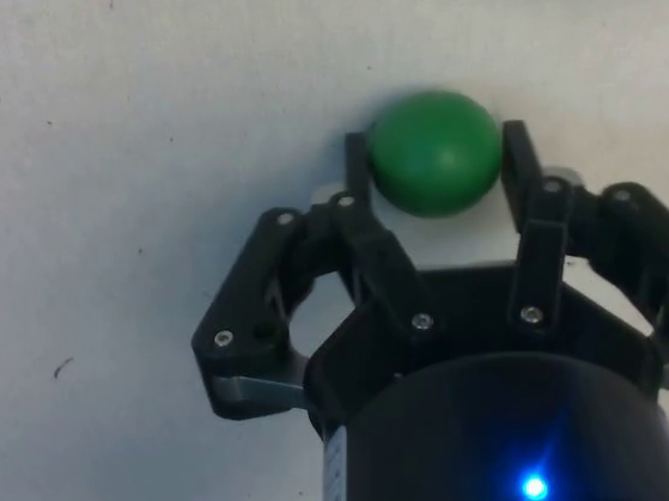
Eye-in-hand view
Say whether point 309,159 is located less than 0.1 m from the camera that shot this. Write 1 for yes and 0 for no.
=> 0
Can you tell how far point 460,65 is from the camera (metres)? Round it. Number only.
=> 0.25
camera to point 2,208 distance pls
Use metres. Round it. Number only.
=> 0.27
